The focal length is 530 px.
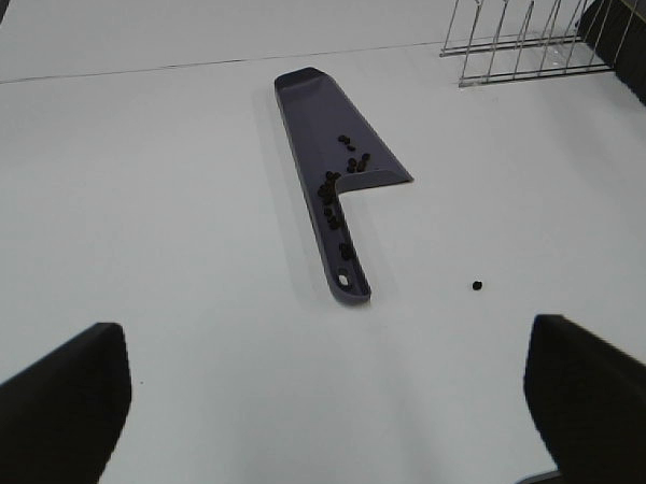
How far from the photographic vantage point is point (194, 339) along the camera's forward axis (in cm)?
41.0

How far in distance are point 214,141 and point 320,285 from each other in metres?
0.21

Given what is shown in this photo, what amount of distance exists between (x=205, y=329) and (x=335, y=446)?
13.2 cm

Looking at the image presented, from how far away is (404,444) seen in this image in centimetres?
36.2

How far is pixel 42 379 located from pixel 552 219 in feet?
1.58

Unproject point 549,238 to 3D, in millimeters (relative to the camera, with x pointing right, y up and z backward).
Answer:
(204, 4, -481)

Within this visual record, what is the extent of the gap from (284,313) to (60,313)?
0.17 meters

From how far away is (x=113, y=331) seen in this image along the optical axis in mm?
113

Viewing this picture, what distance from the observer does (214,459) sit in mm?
355

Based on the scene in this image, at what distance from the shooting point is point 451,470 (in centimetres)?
35.2

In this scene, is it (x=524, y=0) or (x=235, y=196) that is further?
(x=524, y=0)

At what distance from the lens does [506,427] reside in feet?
1.22

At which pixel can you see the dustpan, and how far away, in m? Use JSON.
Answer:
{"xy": [311, 104], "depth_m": 0.588}

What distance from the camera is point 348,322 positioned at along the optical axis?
1.385 feet

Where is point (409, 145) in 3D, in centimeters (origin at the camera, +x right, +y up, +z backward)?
(9.1, 10.1, -55.3)

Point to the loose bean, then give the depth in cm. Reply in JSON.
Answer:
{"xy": [477, 286], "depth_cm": 44.1}

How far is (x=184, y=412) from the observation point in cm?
37.4
